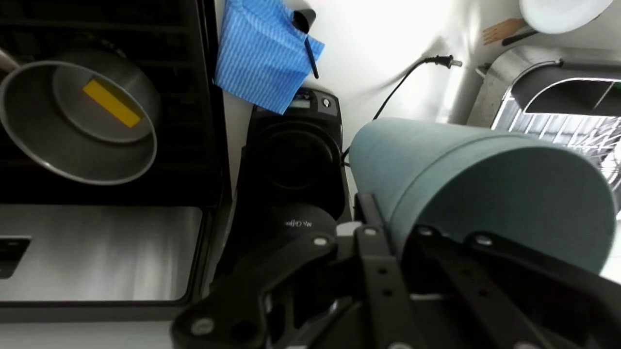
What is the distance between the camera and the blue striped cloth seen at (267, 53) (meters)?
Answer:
0.545 m
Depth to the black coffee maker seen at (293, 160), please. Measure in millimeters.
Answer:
626 mm
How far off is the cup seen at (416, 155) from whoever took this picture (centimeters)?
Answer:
14.7 cm
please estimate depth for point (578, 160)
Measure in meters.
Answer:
0.145 m
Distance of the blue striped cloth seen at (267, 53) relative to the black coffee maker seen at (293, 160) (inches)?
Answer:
7.2 in
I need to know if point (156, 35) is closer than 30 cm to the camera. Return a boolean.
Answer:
false
